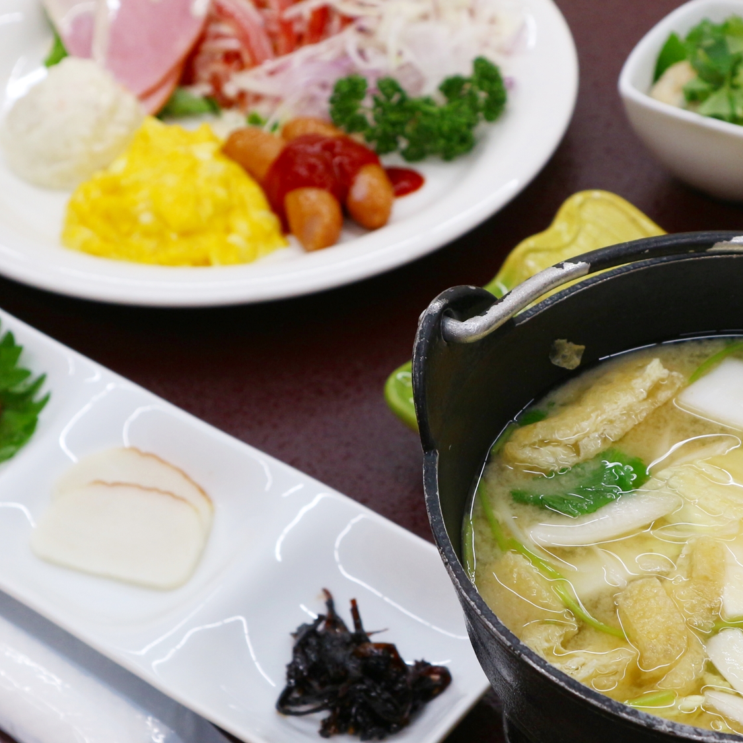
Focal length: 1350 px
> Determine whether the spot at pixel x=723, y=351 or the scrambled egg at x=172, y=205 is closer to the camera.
That's the spot at pixel x=723, y=351.
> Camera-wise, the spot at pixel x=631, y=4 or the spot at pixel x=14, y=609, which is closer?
The spot at pixel x=14, y=609 is closer.
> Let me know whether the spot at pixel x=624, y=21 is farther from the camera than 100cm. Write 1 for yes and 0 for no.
0
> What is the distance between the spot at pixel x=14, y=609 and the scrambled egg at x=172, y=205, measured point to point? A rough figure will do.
Estimated: 15cm.
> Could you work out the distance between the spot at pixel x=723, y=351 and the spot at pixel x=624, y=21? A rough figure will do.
Best guess: 25cm.
